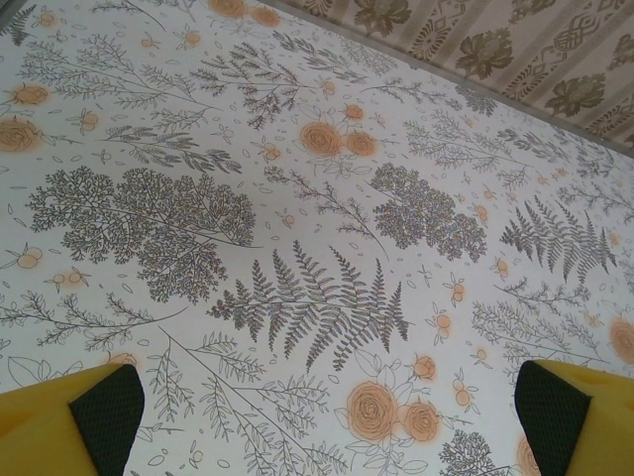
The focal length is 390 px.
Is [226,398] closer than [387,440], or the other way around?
[226,398]

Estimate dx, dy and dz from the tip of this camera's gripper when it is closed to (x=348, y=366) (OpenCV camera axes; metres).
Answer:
(0.019, 0.061, 0.195)

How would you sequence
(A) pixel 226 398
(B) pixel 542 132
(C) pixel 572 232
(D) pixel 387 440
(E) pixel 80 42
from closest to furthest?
(A) pixel 226 398, (D) pixel 387 440, (E) pixel 80 42, (C) pixel 572 232, (B) pixel 542 132

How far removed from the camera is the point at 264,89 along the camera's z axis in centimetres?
37.0

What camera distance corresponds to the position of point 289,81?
38.3 centimetres

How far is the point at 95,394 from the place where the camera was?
0.252 feet

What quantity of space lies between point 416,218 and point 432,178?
0.182 feet

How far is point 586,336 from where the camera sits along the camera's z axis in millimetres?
372

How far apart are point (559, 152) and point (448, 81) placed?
0.17m

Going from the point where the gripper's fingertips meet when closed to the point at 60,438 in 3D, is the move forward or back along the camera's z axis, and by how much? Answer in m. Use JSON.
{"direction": "back", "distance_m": 0.026}

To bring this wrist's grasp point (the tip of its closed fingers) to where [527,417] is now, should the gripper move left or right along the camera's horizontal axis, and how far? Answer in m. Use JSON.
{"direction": "right", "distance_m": 0.046}

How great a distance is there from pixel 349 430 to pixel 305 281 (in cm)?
11.2

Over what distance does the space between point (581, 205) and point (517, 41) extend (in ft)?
0.68

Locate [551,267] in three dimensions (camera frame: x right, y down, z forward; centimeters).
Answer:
(23.8, 2.9, 39.5)

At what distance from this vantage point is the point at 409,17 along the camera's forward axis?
447 millimetres

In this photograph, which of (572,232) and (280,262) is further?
(572,232)

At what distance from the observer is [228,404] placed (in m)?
0.25

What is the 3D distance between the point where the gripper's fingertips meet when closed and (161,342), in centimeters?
19.8

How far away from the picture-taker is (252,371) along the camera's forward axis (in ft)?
0.87

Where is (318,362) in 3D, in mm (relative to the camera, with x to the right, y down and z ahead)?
(-1, 91, 283)

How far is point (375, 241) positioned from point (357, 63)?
0.21 m

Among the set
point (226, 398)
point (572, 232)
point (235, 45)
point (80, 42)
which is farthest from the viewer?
point (572, 232)

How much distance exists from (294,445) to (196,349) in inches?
3.61

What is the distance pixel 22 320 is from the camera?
0.776 feet

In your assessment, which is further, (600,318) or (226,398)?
(600,318)

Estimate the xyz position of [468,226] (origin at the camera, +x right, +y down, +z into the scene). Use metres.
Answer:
(0.146, -0.012, 0.381)

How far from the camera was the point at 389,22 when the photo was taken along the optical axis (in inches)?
17.94
